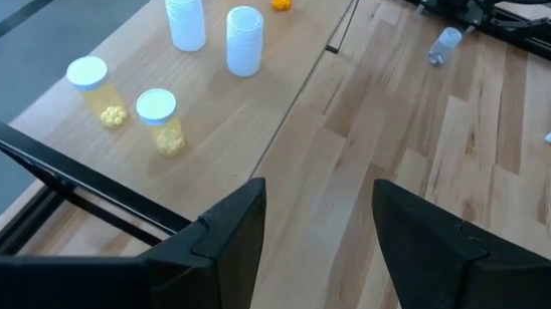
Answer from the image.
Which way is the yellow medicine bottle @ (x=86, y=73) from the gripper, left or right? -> left
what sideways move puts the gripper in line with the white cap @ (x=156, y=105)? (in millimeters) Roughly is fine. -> left: 107
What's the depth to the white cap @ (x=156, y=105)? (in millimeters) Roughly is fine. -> 224
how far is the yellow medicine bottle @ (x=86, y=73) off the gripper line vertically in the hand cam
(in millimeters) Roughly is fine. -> up: 20
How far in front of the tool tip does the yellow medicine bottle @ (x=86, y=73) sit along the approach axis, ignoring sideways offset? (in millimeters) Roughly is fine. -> 134
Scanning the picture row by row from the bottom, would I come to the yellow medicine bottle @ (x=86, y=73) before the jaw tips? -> no
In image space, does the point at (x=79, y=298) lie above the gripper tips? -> no
